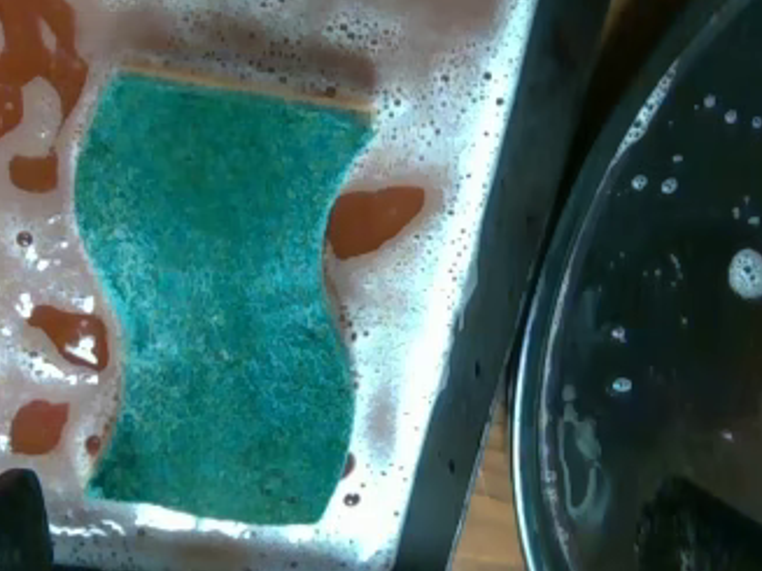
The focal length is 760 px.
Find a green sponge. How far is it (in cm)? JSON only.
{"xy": [213, 164], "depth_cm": 18.9}
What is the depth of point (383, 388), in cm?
23.0
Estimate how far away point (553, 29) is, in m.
0.20
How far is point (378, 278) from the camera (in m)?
0.22
